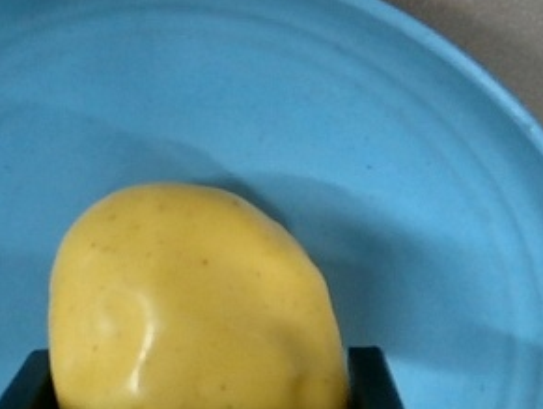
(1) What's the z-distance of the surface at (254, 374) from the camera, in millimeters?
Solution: 131 millimeters from the camera.
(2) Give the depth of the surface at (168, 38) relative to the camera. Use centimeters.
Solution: 15 centimeters or so.
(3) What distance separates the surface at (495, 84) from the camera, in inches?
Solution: 5 inches, roughly.
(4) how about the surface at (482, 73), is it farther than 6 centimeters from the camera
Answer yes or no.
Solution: Yes.
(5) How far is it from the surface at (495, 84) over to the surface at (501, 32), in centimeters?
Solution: 2 centimeters or so.
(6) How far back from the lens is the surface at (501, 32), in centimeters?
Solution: Depth: 14 centimeters.
